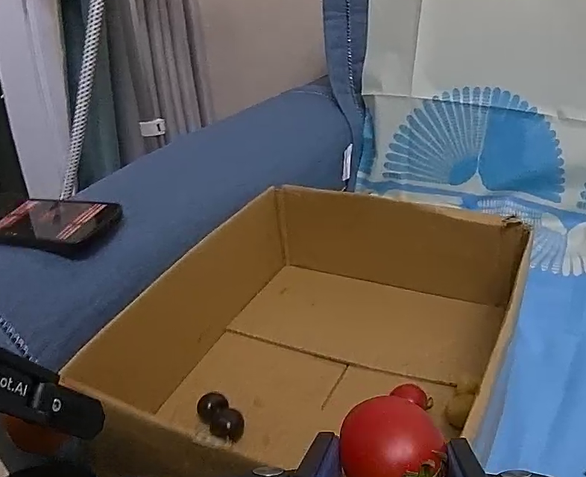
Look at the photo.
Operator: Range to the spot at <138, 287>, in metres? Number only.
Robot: 0.495
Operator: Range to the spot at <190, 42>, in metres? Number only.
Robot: 1.165
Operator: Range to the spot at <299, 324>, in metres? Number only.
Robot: 0.551
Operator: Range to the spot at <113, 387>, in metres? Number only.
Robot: 0.413
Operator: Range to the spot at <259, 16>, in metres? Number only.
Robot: 1.107
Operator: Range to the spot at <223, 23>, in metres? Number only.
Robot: 1.160
